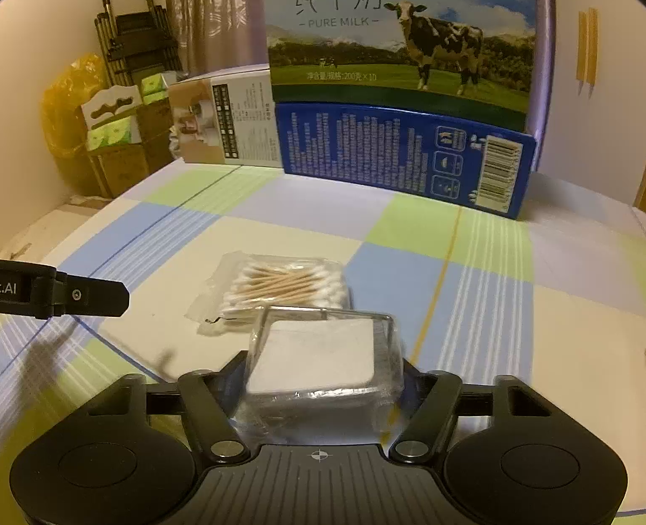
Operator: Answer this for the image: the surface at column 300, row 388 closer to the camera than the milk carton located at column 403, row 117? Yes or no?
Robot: yes
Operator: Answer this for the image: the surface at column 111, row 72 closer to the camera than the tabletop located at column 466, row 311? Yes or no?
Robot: no
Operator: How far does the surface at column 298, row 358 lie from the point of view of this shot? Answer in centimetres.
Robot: That's 12.1 cm.
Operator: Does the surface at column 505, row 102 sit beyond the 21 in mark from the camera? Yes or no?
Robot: no
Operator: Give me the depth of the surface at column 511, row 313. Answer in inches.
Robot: The camera is 7.4 in from the surface at column 511, row 313.
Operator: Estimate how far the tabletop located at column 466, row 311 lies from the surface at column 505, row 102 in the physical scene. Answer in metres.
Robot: Approximately 0.195 m.
